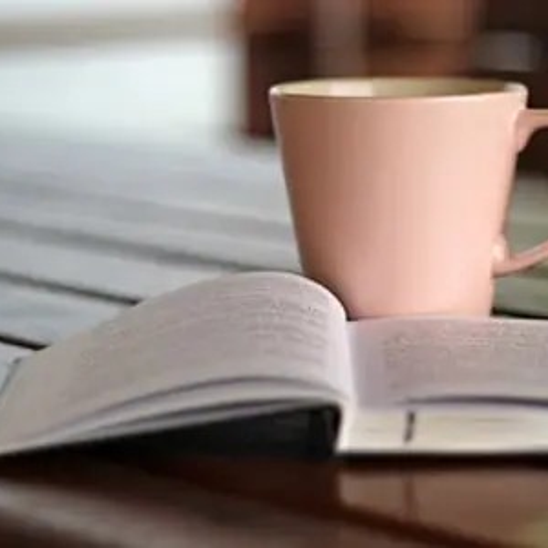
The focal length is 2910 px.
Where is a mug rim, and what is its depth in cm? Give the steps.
Pixel: (397, 81)
Edge pixels: (269, 90), (525, 88)
Apparent size = sqrt((525 - 269)**2 + (90 - 88)**2) = 256 px
True size ~ 9.5 cm
Depth = focal length * true size / apparent size = 2910 * 9.5 / 256 = 108.0 cm
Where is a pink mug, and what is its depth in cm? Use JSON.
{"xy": [417, 189], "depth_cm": 104.6}
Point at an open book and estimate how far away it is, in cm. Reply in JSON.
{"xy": [358, 377], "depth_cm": 94.3}
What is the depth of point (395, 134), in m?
1.036
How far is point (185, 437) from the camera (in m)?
0.928
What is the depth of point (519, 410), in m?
0.912
